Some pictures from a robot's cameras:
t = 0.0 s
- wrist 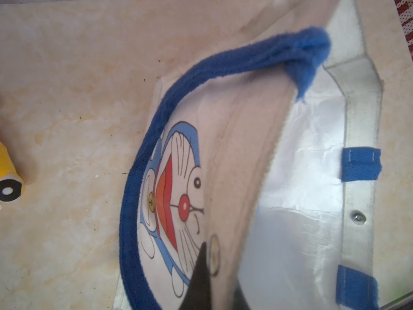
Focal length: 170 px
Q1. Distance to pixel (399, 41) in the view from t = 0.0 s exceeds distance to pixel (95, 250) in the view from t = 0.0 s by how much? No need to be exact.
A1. 14 centimetres

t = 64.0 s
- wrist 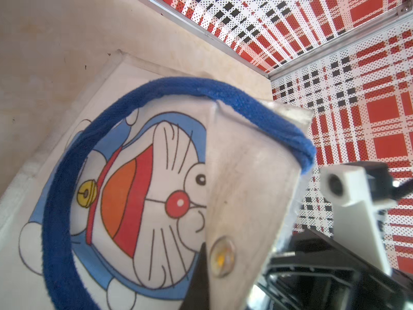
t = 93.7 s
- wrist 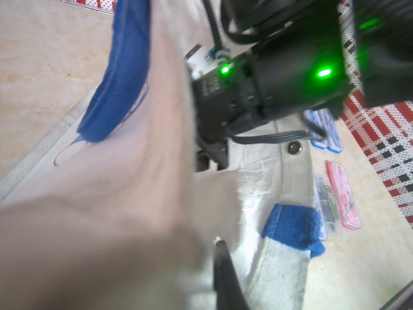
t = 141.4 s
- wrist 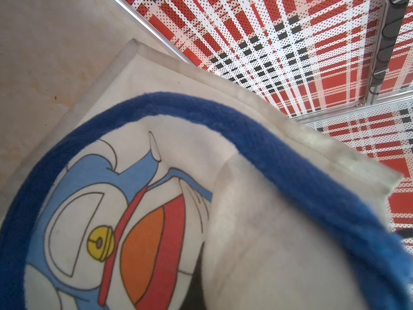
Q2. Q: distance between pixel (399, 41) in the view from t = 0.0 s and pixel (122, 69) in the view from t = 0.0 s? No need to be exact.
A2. 70 centimetres

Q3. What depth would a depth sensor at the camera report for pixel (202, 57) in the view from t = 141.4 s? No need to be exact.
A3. 55 centimetres

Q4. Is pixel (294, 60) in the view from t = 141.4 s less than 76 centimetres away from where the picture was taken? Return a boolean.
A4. true

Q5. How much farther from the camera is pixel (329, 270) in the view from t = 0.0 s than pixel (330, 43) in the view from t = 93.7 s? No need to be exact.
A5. 13 centimetres

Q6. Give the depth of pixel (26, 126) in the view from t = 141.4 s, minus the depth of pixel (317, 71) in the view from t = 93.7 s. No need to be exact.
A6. 13 centimetres

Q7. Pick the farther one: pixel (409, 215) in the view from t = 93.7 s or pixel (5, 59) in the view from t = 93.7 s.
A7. pixel (409, 215) in the view from t = 93.7 s

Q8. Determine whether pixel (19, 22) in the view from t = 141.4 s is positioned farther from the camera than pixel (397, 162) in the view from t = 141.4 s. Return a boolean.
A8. false

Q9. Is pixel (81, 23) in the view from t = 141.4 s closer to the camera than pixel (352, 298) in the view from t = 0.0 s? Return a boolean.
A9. false

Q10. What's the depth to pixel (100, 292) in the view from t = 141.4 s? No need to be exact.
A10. 12 centimetres

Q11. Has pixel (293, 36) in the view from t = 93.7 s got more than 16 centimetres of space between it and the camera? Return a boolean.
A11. false

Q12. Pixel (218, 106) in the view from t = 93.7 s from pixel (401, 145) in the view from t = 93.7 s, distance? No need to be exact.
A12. 73 centimetres

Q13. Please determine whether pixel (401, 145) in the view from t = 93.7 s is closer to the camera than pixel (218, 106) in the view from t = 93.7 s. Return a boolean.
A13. false

